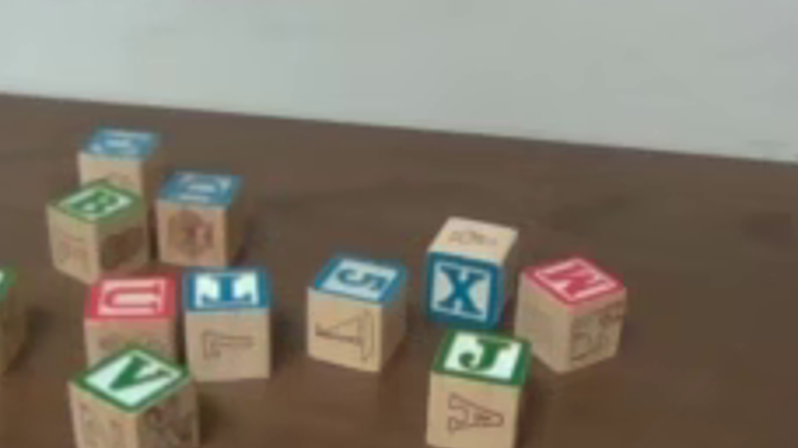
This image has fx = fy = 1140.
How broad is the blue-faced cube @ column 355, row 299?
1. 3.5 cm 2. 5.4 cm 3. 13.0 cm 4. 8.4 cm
1
